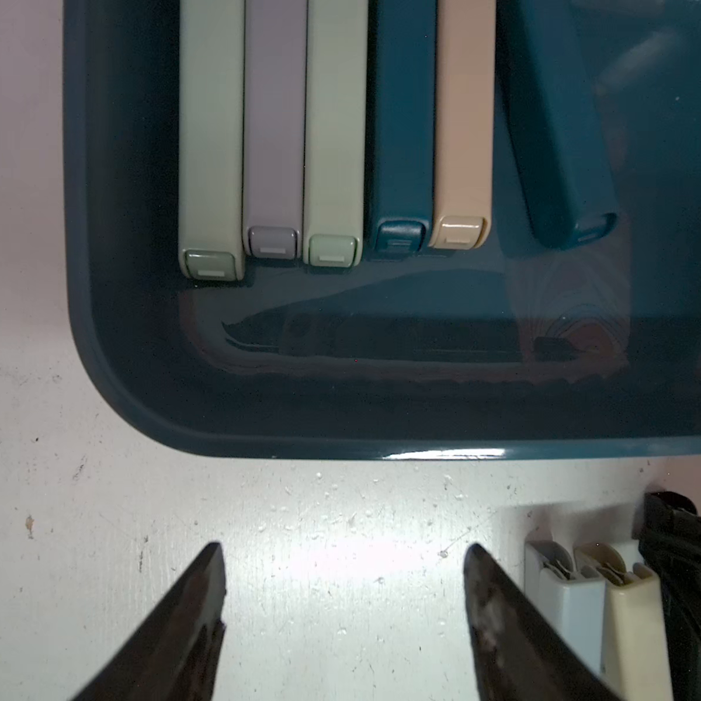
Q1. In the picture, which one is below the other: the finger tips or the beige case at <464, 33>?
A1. The finger tips.

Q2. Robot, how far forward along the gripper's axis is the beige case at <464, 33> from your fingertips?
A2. 6.4 in.

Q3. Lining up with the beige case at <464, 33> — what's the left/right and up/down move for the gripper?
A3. 2.3 in to the right, 5.0 in up.

